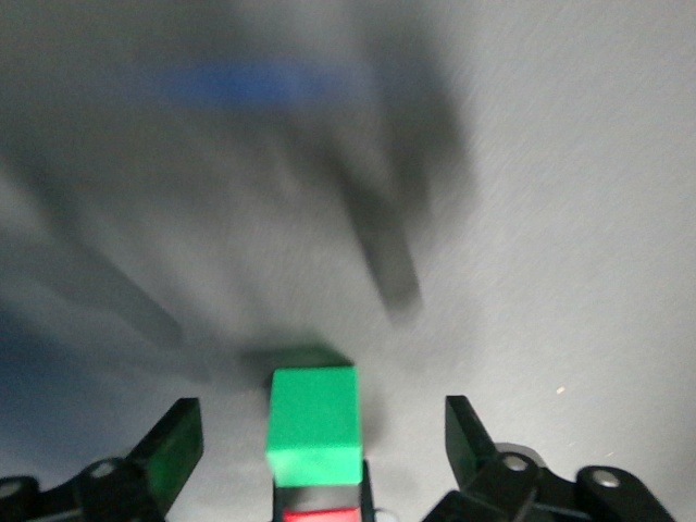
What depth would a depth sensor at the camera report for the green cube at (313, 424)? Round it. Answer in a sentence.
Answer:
I'd estimate 15 centimetres.
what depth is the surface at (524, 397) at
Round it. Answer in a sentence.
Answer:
It's roughly 20 centimetres from the lens.
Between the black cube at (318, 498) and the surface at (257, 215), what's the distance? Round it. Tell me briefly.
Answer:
roughly 14 centimetres
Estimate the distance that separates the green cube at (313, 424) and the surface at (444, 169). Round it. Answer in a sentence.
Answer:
It's about 10 centimetres.
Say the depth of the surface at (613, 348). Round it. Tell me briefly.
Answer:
Maybe 18 centimetres.
